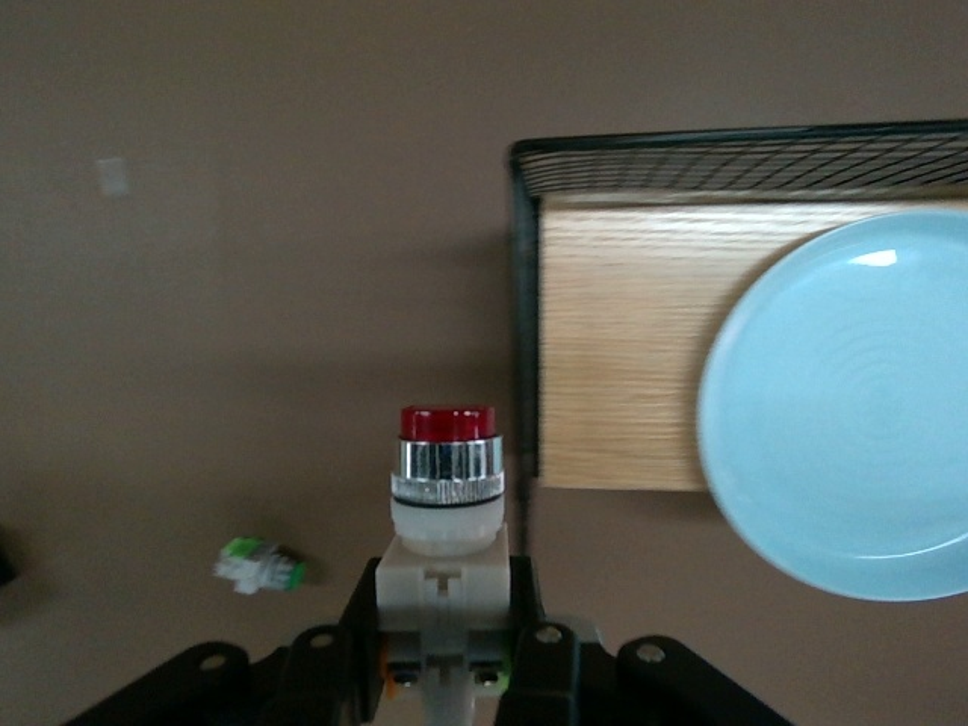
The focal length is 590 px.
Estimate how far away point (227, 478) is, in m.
0.512
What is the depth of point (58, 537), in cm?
54.2
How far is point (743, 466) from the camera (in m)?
0.293
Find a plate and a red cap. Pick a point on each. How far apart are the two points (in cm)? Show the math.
Plate: pixel (835, 384), depth ≈ 28.7 cm
Red cap: pixel (434, 424), depth ≈ 14.5 cm
Difference in the image plane ≈ 18.4 cm
Depth difference = 28.7 - 14.5 = 14.2 cm
Straight-line distance = sqrt(difference in the image plane^2 + depth difference^2) = sqrt(18.4^2 + 14.2^2) = 23.2 cm
